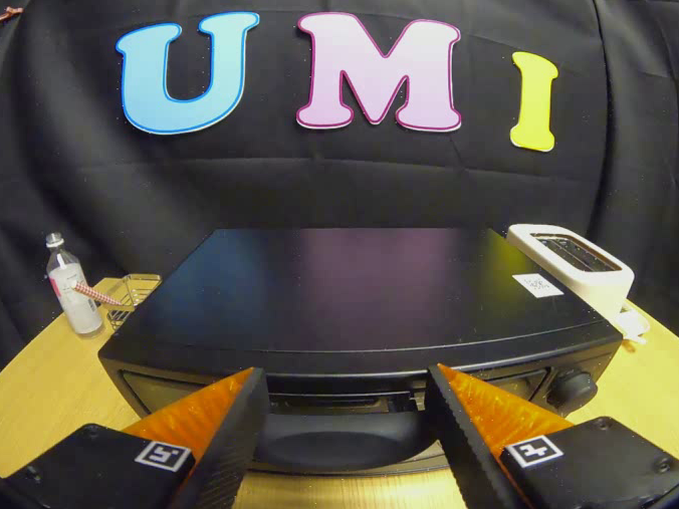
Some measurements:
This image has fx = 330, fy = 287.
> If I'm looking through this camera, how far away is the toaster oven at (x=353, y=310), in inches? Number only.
7.5
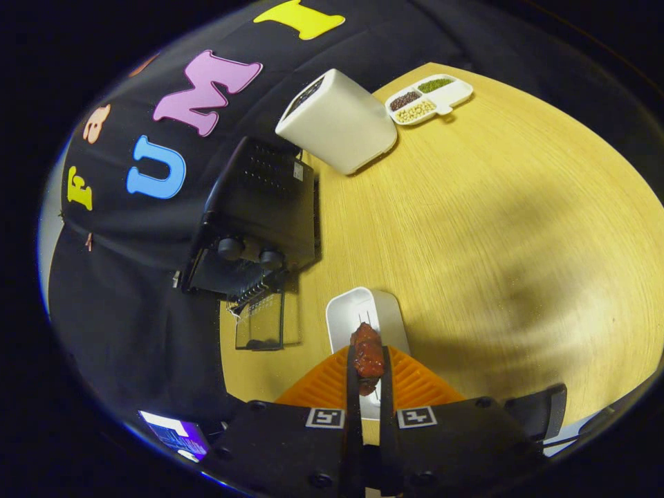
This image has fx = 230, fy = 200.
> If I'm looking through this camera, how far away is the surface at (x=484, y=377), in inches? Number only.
5.1
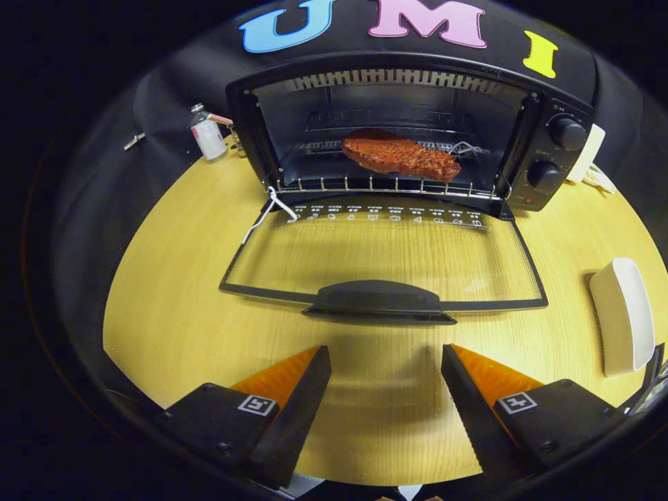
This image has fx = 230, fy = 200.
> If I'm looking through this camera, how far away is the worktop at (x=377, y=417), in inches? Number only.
5.1
